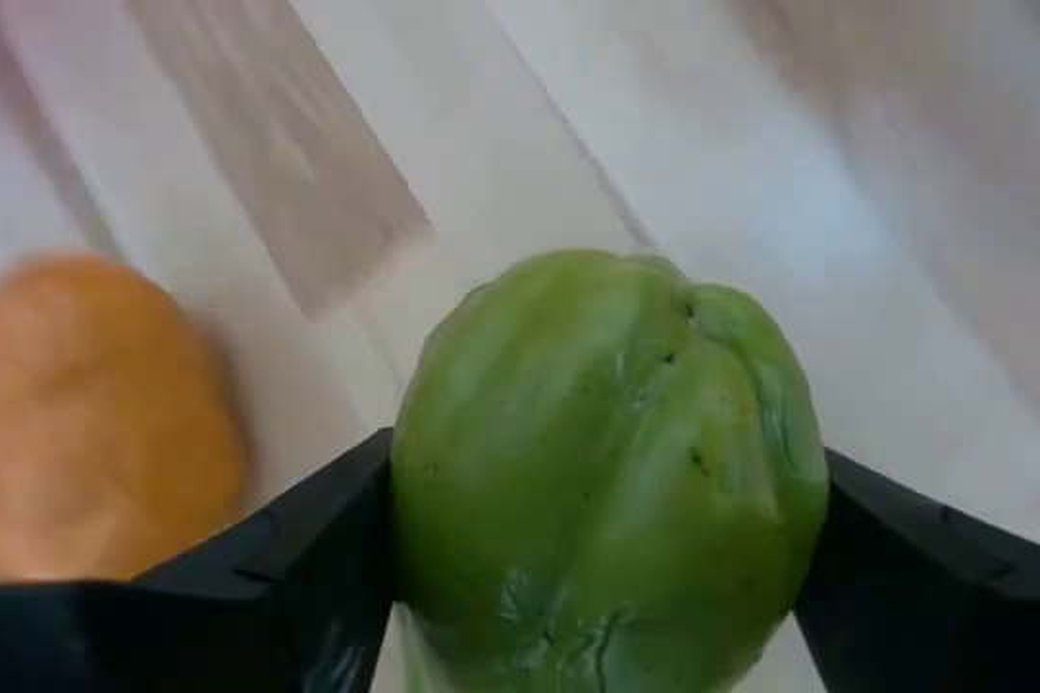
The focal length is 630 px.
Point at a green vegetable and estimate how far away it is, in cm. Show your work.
Location: (613, 474)
Edge pixels: (393, 471), (825, 471)
Size in the image = 825 - 393 = 432 px
Real size: about 5.7 cm
Distance = focal length * real size / size in the image = 630 * 5.7 / 432 = 8.3 cm
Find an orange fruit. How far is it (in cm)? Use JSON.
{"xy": [95, 468], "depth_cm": 13.9}
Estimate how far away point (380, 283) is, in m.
0.173
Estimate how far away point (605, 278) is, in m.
0.084
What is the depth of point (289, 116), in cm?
18.1
